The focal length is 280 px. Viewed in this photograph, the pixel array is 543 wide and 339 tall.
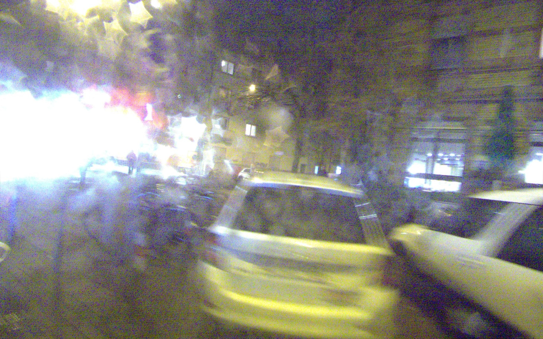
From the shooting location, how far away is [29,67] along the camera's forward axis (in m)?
23.7

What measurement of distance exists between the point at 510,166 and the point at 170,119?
8.59 m

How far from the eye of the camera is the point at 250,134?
34.7 metres

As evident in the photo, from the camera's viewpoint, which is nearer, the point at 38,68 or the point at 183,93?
the point at 183,93

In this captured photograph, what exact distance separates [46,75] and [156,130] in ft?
31.0

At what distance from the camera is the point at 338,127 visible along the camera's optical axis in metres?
6.67

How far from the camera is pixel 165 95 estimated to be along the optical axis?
2.90m

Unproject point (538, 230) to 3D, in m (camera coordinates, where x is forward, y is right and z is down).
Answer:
(2.19, 2.09, 0.40)

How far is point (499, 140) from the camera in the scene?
287 inches

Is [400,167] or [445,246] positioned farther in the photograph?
[400,167]

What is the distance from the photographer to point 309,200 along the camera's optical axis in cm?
246

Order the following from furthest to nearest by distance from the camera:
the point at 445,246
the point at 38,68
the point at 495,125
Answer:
the point at 38,68 → the point at 495,125 → the point at 445,246

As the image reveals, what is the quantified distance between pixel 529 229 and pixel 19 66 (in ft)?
104

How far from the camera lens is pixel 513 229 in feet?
7.84

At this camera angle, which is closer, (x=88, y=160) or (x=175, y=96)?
(x=175, y=96)

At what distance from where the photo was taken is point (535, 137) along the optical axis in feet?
30.7

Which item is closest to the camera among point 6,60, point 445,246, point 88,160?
point 445,246

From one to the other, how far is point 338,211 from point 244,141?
3223 centimetres

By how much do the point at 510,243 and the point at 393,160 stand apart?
28.5 feet

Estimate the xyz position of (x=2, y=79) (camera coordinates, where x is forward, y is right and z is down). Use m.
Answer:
(22.55, -21.85, -7.59)

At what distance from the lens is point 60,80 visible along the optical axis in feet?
78.8

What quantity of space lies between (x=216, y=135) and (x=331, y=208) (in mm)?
29866

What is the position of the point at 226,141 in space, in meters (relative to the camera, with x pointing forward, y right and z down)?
(32.13, -5.29, -3.89)
